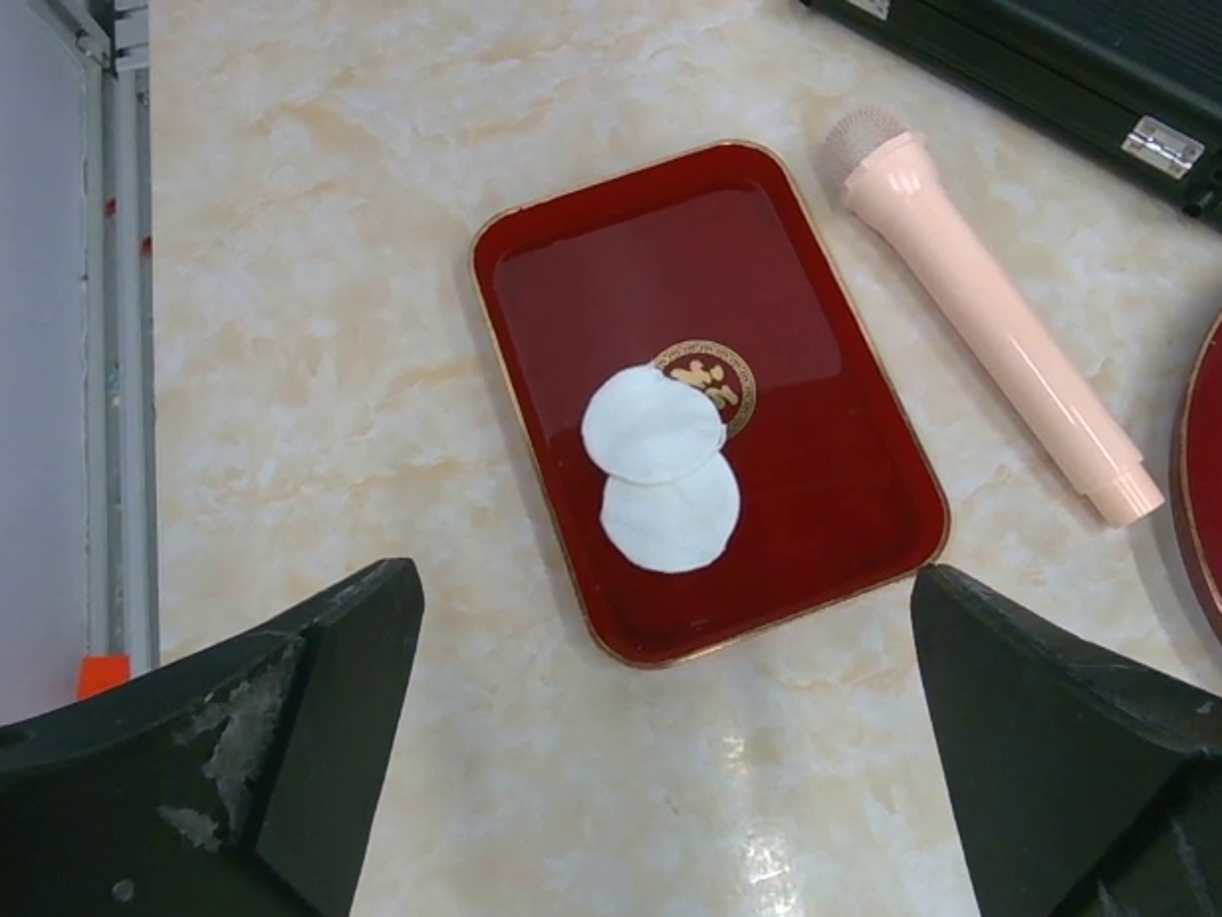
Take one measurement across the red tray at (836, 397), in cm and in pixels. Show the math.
Actual size ≈ 16.9 cm
Edge pixels: (534, 458), (870, 343)
Size in the image = √((870 - 534)² + (458 - 343)²) = 355 px
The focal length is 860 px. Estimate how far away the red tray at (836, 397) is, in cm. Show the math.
Distance from the camera = focal length × actual size / size in the image = 860 × 16.9 / 355 = 40.9 cm
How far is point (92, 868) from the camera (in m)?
0.066
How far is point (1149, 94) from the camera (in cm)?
39.4
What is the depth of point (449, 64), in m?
0.488
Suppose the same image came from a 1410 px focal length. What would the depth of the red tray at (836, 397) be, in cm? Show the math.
Distance from the camera = focal length × actual size / size in the image = 1410 × 16.9 / 355 = 67.1 cm
